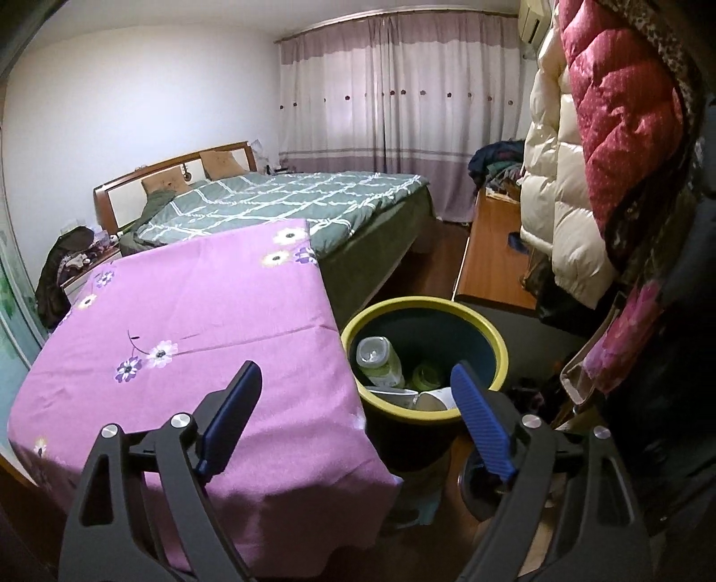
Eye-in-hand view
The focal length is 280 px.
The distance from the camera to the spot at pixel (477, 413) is 85 millimetres.
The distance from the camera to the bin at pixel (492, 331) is 363 millimetres.
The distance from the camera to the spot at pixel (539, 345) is 616 millimetres.
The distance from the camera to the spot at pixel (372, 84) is 2424 millimetres.
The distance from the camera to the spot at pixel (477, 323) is 391 millimetres.
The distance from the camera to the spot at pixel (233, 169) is 2469 millimetres.
